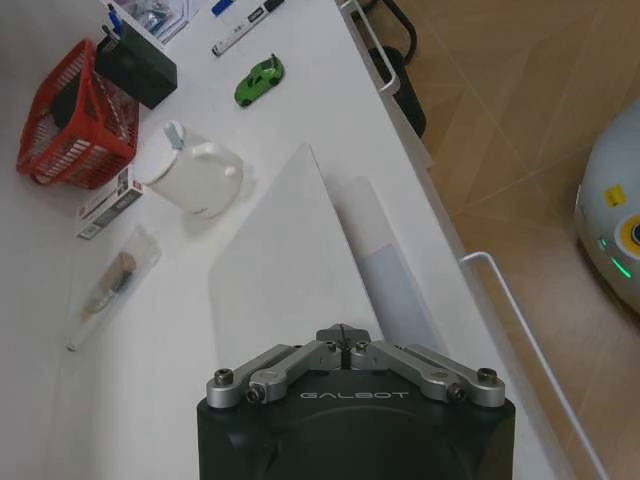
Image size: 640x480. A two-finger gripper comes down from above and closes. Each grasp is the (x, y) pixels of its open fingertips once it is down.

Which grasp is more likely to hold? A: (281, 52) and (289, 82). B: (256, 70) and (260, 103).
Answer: B

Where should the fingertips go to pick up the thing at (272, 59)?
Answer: [[237, 105], [287, 68]]

